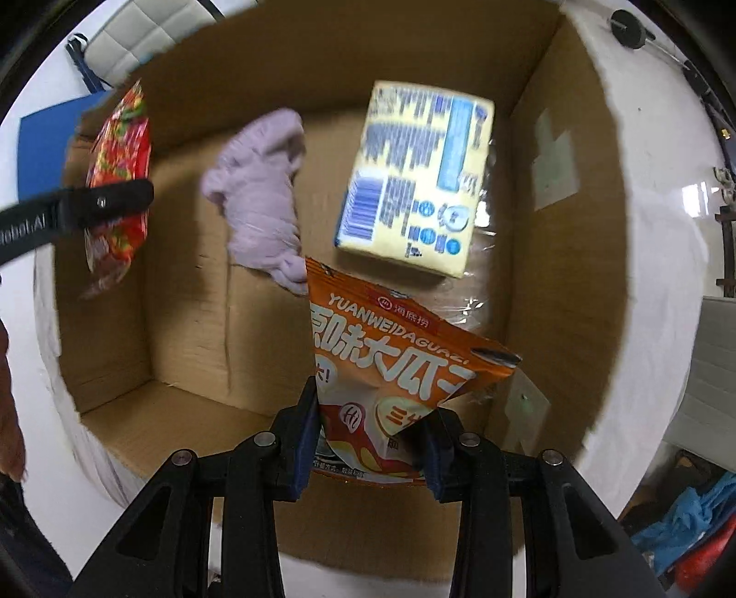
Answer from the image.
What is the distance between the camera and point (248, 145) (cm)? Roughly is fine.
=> Depth: 15 cm.
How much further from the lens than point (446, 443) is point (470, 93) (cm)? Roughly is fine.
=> By about 5 cm.
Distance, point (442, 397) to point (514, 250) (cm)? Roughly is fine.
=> Just about 12 cm.
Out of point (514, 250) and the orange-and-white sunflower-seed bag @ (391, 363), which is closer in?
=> The orange-and-white sunflower-seed bag @ (391, 363) sits closer.
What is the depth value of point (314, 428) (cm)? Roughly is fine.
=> It's roughly 9 cm from the lens.
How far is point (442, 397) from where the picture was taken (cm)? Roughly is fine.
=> The camera is 8 cm from point (442, 397).
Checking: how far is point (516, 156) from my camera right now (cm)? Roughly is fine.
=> Estimated at 14 cm.
